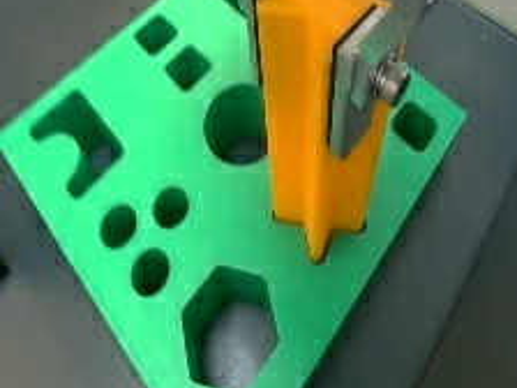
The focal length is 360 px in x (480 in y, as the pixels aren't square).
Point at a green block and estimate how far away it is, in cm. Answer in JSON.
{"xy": [121, 160], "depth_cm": 23.5}
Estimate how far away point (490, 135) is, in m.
0.307
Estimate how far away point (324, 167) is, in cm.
15.7
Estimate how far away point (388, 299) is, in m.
0.251
